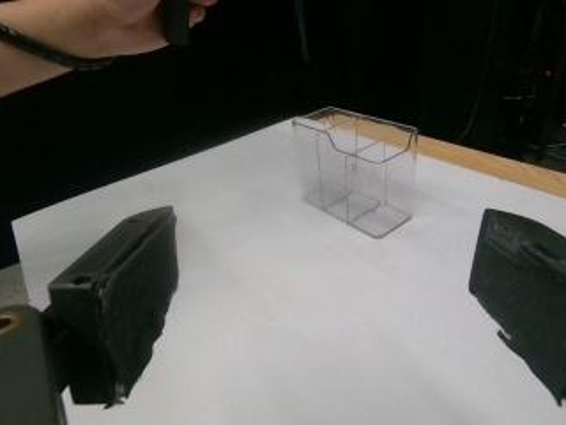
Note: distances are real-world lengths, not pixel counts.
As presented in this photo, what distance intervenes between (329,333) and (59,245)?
13.77 inches

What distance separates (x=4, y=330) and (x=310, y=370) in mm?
244

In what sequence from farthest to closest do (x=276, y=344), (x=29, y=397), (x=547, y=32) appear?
(x=547, y=32) > (x=276, y=344) > (x=29, y=397)

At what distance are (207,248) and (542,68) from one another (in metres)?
1.806

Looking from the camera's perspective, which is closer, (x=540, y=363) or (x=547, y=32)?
(x=540, y=363)

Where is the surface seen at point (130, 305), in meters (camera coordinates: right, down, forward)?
(-0.029, 0.018, 0.073)

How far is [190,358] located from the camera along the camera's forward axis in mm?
297

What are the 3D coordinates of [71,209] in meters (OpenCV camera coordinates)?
(-0.293, -0.004, 0.533)

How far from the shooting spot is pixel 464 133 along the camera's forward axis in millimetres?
1494

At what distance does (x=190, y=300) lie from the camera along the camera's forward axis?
1.158 ft

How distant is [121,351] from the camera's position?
0.230 ft

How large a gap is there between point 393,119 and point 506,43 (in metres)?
0.552

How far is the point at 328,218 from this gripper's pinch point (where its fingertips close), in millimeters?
328

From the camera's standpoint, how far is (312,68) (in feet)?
5.072

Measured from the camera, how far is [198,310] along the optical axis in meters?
0.340

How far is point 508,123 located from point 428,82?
51.5 centimetres

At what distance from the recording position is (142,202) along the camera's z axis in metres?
0.524

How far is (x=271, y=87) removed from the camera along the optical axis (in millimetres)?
1493

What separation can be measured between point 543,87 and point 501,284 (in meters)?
1.983

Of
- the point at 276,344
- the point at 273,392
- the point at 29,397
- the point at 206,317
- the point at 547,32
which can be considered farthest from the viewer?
the point at 547,32

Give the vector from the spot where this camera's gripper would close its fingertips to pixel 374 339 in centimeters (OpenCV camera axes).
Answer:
(6.0, 9.0, 17.9)

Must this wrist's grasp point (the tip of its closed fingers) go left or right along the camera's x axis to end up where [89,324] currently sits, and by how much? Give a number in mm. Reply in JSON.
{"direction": "left", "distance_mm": 42}

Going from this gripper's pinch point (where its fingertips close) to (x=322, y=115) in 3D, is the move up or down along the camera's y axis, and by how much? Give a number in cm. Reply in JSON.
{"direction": "up", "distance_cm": 11.8}

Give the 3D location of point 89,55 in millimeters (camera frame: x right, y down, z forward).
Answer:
(-173, -140, 343)

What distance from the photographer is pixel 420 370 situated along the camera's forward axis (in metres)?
0.264

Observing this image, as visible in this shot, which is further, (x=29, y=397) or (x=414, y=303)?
(x=414, y=303)

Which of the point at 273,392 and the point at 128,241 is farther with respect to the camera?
the point at 273,392
